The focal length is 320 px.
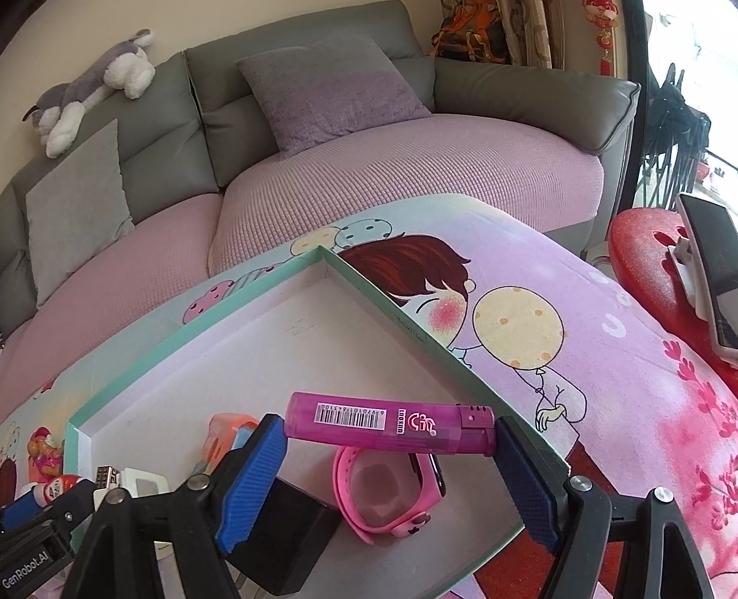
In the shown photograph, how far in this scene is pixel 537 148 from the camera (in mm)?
503

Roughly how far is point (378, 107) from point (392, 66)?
0.19 m

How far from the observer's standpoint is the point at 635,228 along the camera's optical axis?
0.26m

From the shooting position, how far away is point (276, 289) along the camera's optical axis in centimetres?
24.6

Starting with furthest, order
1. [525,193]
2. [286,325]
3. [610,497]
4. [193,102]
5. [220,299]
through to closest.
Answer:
[193,102]
[525,193]
[220,299]
[286,325]
[610,497]

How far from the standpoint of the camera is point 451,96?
816 millimetres

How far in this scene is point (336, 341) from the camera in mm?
211

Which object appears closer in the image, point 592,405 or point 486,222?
point 592,405

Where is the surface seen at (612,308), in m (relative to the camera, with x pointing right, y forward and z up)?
(0.172, 0.177, -0.001)

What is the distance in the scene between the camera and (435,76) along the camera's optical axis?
0.86 metres

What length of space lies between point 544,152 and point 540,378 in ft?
1.76

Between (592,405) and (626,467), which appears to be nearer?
(626,467)

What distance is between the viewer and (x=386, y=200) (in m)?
0.41

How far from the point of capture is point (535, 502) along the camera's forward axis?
0.06 m

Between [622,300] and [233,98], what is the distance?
100.7cm

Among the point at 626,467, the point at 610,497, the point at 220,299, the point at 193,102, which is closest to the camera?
the point at 610,497

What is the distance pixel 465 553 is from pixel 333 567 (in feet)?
0.20

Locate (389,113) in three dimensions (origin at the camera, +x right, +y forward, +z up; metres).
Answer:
(0.046, 0.704, 0.475)

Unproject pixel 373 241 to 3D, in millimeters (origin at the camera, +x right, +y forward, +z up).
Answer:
(4, 289, 53)

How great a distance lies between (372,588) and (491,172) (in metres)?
0.53

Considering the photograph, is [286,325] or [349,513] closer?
[349,513]

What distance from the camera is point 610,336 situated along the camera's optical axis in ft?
0.52

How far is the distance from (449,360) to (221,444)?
128mm
